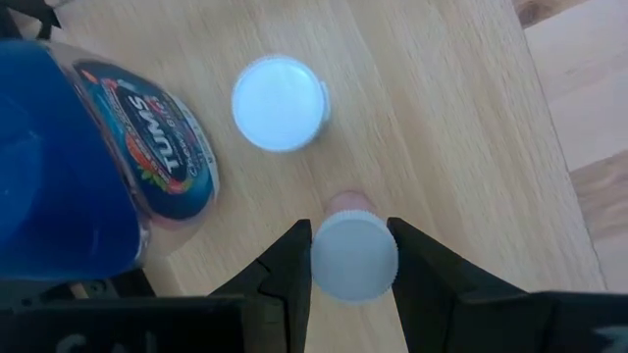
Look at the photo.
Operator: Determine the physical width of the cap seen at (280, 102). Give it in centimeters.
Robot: Looks like 2.7 centimeters.
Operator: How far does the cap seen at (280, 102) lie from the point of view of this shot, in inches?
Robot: That's 3.4 inches.
